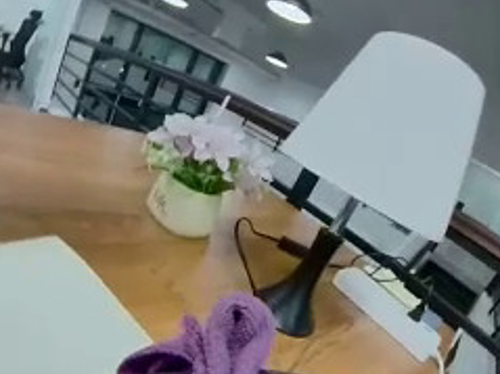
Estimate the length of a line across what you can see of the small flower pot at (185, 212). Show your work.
True size ≈ 11.7 cm
Edge pixels: (148, 194), (214, 221)
Size in pixels = sqrt((214 - 148)^2 + (221 - 194)^2) = 71 px
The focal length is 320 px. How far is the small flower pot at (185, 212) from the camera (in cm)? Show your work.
Depth = focal length * true size / size in pixels = 320 * 11.7 / 71 = 52.7 cm
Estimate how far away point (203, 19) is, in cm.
495.1
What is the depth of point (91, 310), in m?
0.213
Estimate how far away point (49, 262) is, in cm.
23.6
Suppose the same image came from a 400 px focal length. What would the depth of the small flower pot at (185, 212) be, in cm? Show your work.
Depth = focal length * true size / size in pixels = 400 * 11.7 / 71 = 65.9 cm
